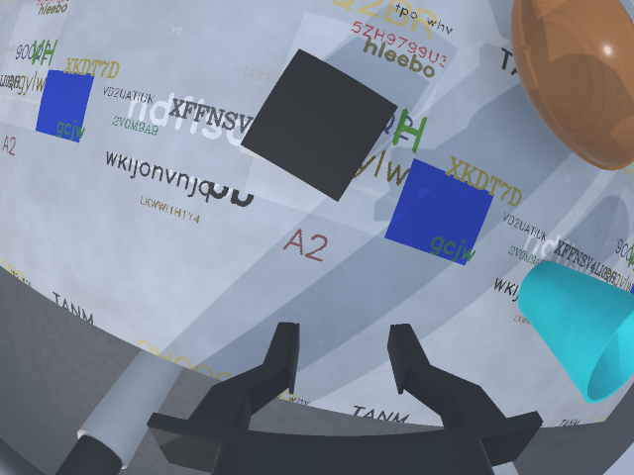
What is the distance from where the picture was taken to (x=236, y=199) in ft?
0.681

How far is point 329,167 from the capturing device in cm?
14.5

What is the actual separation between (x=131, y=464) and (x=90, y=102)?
2551 millimetres

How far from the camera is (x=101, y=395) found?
4.309 feet

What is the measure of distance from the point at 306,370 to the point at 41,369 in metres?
2.259

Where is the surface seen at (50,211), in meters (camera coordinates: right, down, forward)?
(-0.254, -0.025, 0.212)

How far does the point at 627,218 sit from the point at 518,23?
0.810 feet

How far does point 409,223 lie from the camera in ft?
0.688

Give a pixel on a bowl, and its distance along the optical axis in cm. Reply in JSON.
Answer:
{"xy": [579, 74], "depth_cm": 16.6}

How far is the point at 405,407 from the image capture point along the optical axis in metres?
0.259

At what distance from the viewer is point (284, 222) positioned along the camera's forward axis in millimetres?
211

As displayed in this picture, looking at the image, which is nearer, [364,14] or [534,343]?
[364,14]

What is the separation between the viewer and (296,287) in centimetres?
22.5

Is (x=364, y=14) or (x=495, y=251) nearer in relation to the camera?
(x=364, y=14)

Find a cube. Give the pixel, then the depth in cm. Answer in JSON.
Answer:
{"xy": [318, 124], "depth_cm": 14.0}

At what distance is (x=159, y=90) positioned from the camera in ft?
0.609

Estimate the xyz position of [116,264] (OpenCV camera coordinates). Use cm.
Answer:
(-17.3, 2.3, 22.4)

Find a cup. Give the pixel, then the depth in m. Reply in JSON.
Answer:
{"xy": [581, 326], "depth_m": 0.137}

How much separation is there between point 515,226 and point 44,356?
2.285 metres
